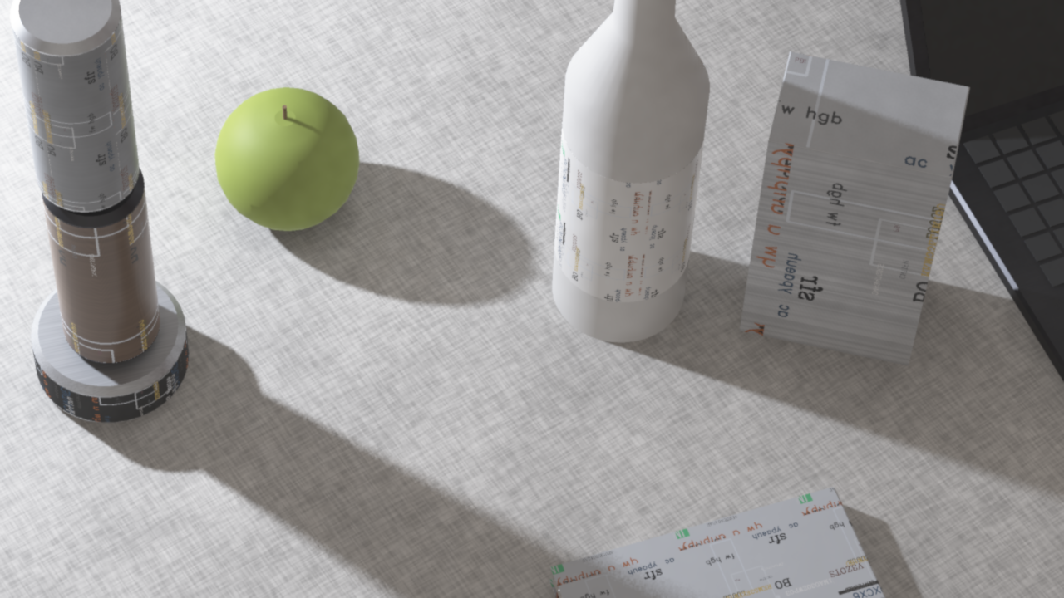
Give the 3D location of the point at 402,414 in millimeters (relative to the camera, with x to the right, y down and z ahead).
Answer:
(-72, 64, 1751)

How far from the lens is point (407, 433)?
1744mm

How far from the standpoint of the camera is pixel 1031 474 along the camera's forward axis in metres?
1.741

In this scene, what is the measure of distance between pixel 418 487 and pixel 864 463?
9.73 inches

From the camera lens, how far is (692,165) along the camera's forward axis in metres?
1.675

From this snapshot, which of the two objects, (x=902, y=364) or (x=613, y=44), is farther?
(x=902, y=364)

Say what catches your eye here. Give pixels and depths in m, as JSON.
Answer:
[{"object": "can", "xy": [105, 277], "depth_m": 1.651}]

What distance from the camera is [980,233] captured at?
5.977 ft

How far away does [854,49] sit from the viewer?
1.912 meters

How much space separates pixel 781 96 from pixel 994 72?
24.0 cm

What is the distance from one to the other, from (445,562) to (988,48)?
453 mm

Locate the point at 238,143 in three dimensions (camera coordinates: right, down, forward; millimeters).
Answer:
(-165, -88, 1772)

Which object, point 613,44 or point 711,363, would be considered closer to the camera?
point 613,44

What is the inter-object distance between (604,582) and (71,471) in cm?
30.0

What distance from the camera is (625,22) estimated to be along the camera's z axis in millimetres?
1593

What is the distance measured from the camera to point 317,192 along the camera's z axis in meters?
1.772

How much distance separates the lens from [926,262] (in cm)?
169.8
